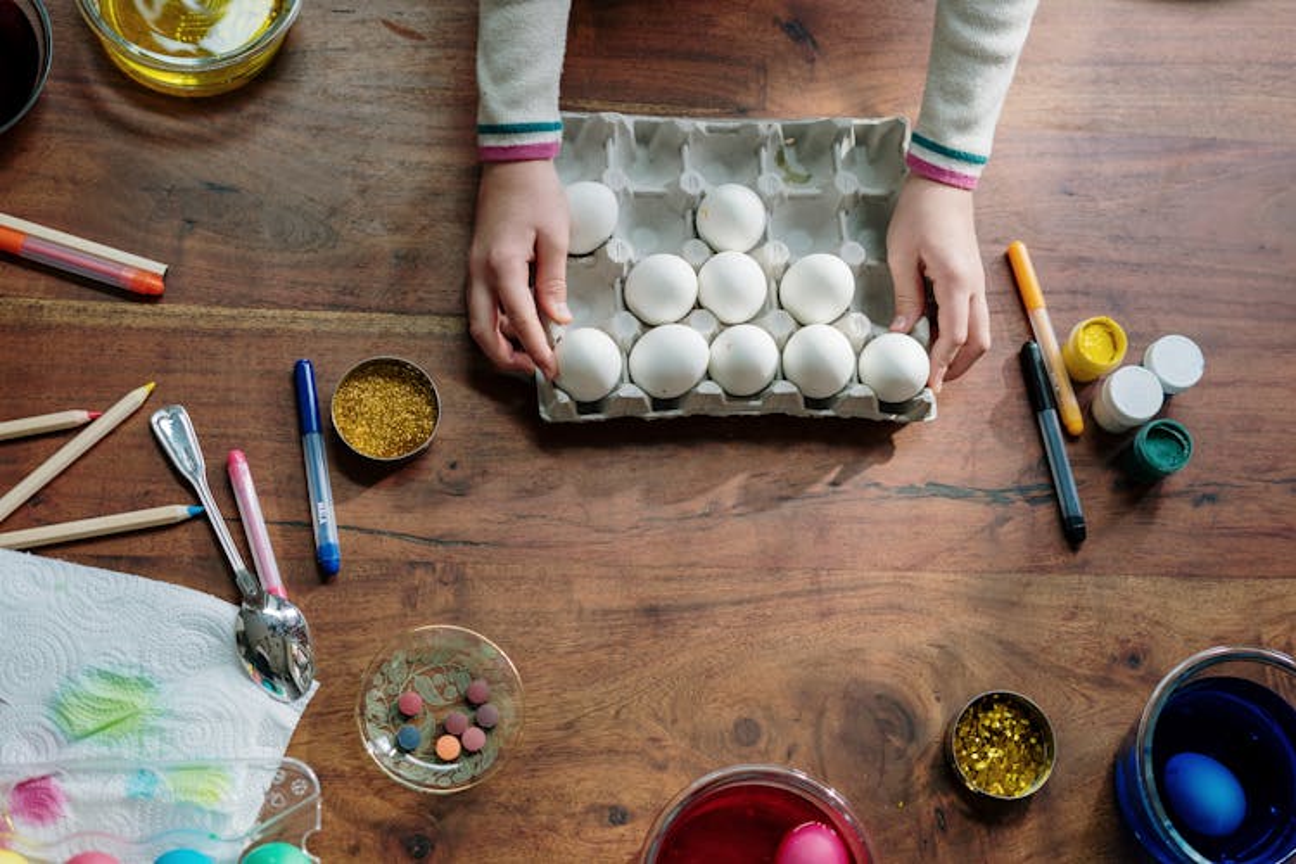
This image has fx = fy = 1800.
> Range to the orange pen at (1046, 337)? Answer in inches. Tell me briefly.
Along the camera's viewing axis, the orange pen at (1046, 337) is 47.0 inches out.
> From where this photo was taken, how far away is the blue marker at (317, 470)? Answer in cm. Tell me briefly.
From where the picture was taken, the blue marker at (317, 470) is about 112.4 centimetres away.
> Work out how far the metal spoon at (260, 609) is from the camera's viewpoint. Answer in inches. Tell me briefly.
In this image, the depth of the metal spoon at (260, 609) is roughly 43.0 inches.
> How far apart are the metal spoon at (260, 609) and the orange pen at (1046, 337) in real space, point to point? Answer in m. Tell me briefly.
Between the metal spoon at (260, 609) and the orange pen at (1046, 337), the distance is 0.538 metres.
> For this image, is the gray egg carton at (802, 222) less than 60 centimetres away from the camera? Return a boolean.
false
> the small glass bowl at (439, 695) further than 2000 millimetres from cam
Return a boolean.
false
